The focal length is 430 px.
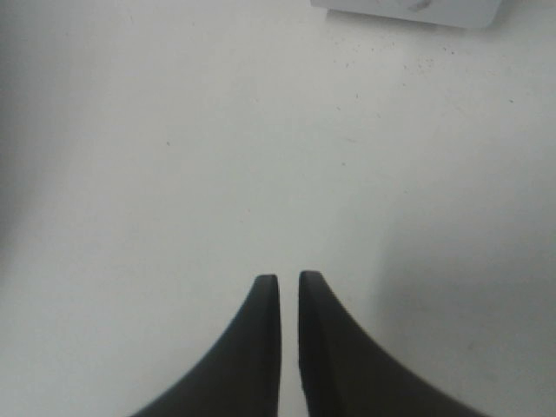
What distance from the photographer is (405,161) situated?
0.224 meters

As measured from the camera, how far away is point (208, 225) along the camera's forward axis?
232 mm

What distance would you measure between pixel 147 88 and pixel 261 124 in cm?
7.3

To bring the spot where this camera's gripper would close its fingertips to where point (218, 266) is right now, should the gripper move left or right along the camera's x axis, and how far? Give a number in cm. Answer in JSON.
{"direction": "left", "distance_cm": 3.1}

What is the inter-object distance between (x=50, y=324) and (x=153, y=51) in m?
0.166

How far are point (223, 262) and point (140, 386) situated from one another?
7.4cm

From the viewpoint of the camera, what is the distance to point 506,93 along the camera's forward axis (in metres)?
0.222

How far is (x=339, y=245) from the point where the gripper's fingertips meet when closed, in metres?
0.104

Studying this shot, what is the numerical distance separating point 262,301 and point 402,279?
0.132 m

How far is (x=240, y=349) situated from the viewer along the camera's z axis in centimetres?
7.9

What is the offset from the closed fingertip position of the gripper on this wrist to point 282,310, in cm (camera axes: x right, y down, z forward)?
(0.1, -0.3, -1.5)

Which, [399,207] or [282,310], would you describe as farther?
[399,207]

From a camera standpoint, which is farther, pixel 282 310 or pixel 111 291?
pixel 111 291

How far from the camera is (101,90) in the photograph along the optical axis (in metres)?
0.258

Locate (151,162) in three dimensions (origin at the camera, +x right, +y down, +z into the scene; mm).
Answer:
(-71, -17, 245)

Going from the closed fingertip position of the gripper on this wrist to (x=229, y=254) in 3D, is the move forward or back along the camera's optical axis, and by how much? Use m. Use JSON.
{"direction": "forward", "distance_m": 0.107}

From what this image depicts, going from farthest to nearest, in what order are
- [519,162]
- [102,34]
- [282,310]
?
1. [102,34]
2. [519,162]
3. [282,310]

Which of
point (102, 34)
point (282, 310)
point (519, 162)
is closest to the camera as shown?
point (282, 310)

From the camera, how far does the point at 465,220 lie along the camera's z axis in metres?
0.213

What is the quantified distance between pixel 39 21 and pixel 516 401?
1.118 ft

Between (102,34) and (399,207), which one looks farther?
(102,34)

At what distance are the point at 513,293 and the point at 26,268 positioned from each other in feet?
0.847

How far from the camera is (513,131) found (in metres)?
0.218

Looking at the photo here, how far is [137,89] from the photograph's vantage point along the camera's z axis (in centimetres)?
25.5

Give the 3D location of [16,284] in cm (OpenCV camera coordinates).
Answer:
(-14.9, 5.3, 25.0)

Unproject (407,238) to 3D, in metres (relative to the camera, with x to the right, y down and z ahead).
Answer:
(0.064, 0.023, 0.216)

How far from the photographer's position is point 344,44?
24.2 centimetres
